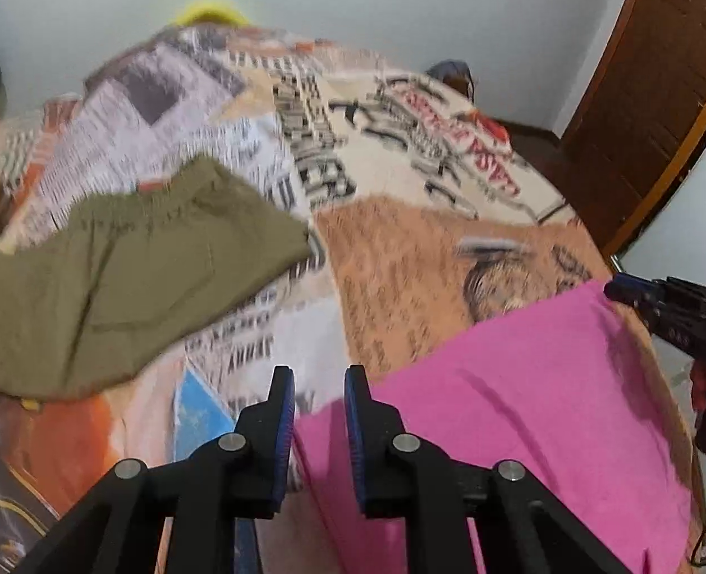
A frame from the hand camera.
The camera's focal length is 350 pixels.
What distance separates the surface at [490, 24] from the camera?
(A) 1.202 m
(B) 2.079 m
(A) 1.202 m
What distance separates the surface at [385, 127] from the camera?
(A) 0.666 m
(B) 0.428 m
(B) 0.428 m
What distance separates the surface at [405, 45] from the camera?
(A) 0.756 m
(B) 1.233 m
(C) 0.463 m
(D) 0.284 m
(B) 1.233 m
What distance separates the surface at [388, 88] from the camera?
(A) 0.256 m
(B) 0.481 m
(B) 0.481 m
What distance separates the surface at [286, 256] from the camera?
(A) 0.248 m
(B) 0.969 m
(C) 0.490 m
(A) 0.248 m
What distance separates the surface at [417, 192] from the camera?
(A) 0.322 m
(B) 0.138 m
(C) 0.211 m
(A) 0.322 m
